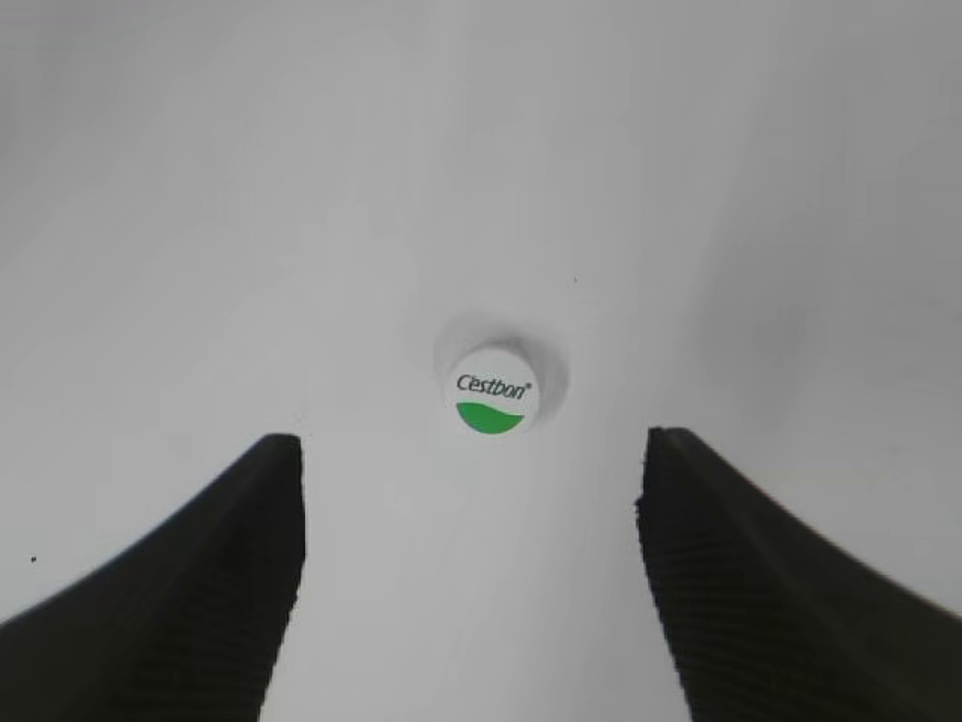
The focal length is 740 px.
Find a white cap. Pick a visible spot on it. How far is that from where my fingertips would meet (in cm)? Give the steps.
Where the fingertips would meet: at (477, 487), depth ≈ 12.1 cm
White cap: at (492, 394), depth ≈ 22.0 cm
Forward = object depth - fingertip depth = 22.0 - 12.1 = 9.9 cm
Right of the fingertips ≈ 0.3 cm
Down from the fingertips ≈ -0.7 cm
Distance = √(forward² + right² + down²) = √(9.9² + 0.3² + (-0.7)²) = 9.9 cm
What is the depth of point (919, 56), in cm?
21.9
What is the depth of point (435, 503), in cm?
23.4
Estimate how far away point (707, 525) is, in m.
0.09
